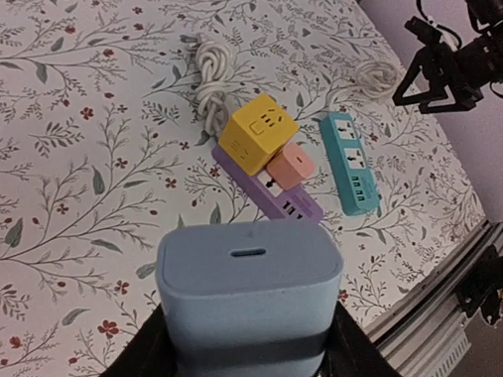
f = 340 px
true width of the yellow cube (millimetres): 80
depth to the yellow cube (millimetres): 358
